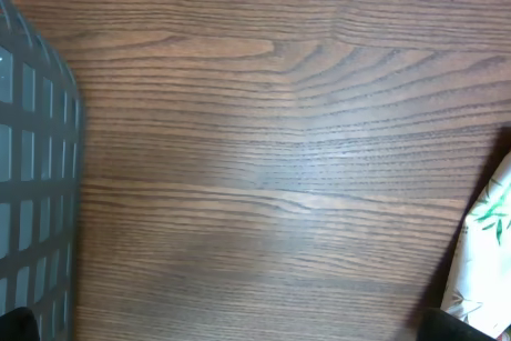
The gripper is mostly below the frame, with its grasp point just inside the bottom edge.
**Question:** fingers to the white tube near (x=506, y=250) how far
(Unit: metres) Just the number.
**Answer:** 0.271

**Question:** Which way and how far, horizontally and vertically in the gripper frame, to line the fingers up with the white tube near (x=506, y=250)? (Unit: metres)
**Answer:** 0.212 to the right, 0.076 down

